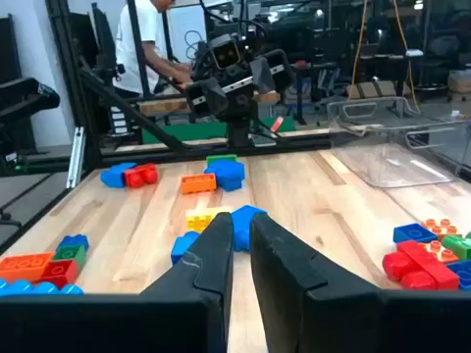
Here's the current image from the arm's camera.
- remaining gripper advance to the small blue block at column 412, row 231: 9.0 inches.
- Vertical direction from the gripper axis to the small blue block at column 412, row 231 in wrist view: Down.
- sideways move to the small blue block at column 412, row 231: 8.6 inches right.
